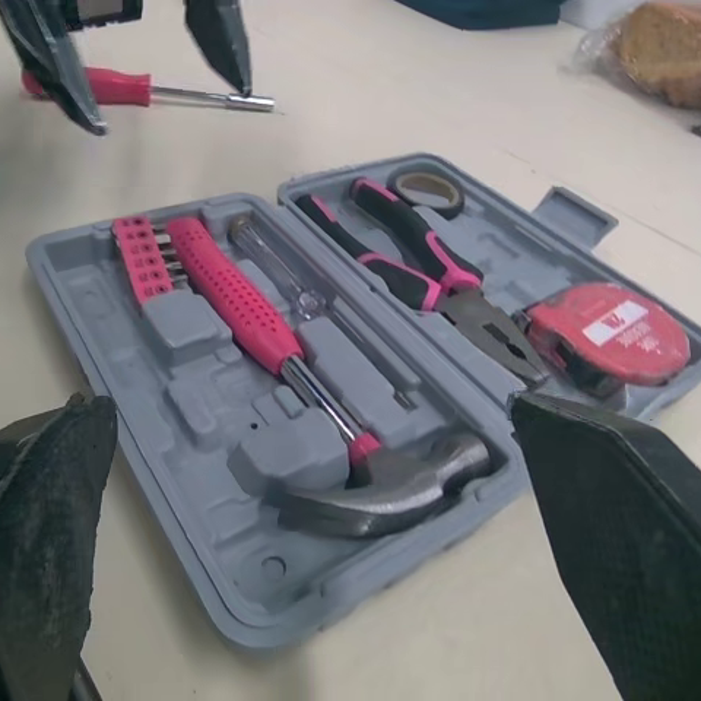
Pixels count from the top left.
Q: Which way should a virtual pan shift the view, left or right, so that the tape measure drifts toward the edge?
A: left
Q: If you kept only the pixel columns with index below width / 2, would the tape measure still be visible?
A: no
